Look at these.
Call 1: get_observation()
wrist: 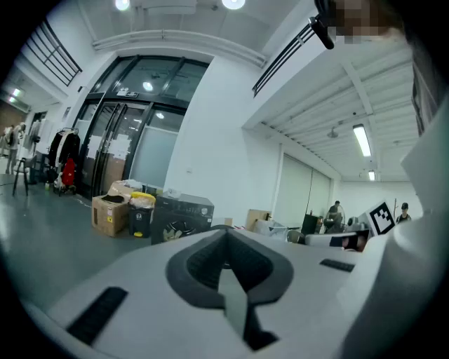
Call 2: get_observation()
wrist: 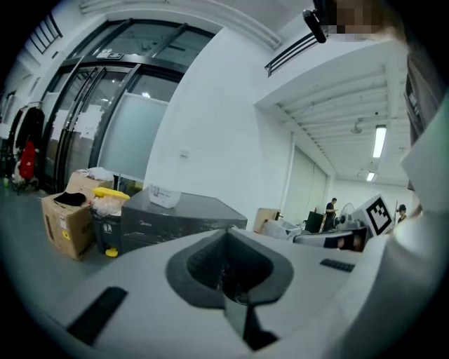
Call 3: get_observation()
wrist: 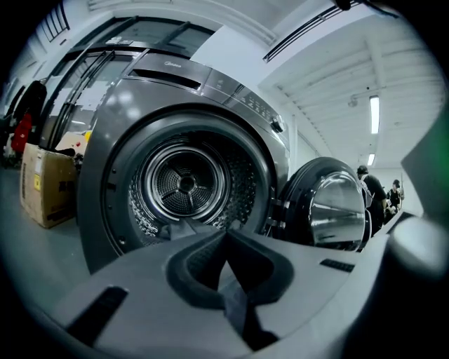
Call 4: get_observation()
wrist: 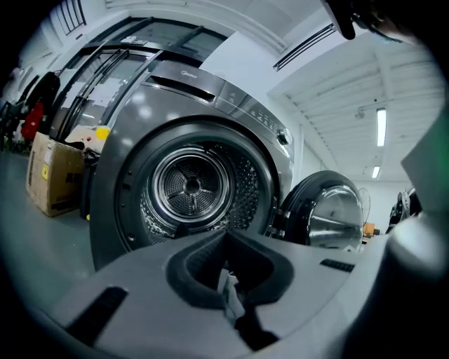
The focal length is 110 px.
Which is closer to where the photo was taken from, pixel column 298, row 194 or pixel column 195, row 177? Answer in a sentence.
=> The nearer to the camera, of pixel column 298, row 194 and pixel column 195, row 177, is pixel column 298, row 194.
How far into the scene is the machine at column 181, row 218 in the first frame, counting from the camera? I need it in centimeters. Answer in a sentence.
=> In camera coordinates, the machine at column 181, row 218 in the first frame has a depth of 96 centimetres.
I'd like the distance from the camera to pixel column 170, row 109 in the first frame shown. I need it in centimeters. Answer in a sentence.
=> The camera sees pixel column 170, row 109 in the first frame shown at a depth of 202 centimetres.
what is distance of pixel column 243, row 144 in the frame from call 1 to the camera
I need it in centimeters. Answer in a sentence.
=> The camera depth at pixel column 243, row 144 in the frame from call 1 is 212 centimetres.
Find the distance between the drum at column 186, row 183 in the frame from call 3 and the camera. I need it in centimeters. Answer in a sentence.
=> Seen from the camera, the drum at column 186, row 183 in the frame from call 3 lies at a depth of 66 centimetres.
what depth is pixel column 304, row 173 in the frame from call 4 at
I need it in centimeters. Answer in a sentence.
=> From where the picture was taken, pixel column 304, row 173 in the frame from call 4 is about 227 centimetres away.
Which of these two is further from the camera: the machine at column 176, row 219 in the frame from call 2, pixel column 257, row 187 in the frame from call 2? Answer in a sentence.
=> Of the two, the machine at column 176, row 219 in the frame from call 2 and pixel column 257, row 187 in the frame from call 2, the farther is pixel column 257, row 187 in the frame from call 2.
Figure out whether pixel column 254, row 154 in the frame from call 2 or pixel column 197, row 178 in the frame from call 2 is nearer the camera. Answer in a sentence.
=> Weighing pixel column 197, row 178 in the frame from call 2 against pixel column 254, row 154 in the frame from call 2 for camera distance, the nearer is pixel column 197, row 178 in the frame from call 2.
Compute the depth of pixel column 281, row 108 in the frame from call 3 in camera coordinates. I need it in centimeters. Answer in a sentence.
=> Relative to the camera, pixel column 281, row 108 in the frame from call 3 sits at a depth of 178 centimetres.
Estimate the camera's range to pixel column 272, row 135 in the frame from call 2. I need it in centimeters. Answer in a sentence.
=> Looking through the camera, pixel column 272, row 135 in the frame from call 2 is about 176 centimetres away.
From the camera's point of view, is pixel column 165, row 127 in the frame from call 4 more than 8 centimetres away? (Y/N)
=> Y
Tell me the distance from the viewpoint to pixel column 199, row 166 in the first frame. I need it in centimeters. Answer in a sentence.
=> Pixel column 199, row 166 in the first frame has a depth from the camera of 186 centimetres.
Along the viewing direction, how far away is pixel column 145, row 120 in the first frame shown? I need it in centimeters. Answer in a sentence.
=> The depth of pixel column 145, row 120 in the first frame shown is 181 centimetres.
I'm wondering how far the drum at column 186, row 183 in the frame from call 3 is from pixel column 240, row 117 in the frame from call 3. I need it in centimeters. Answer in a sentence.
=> The estimated distance from the drum at column 186, row 183 in the frame from call 3 to pixel column 240, row 117 in the frame from call 3 is 54 centimetres.
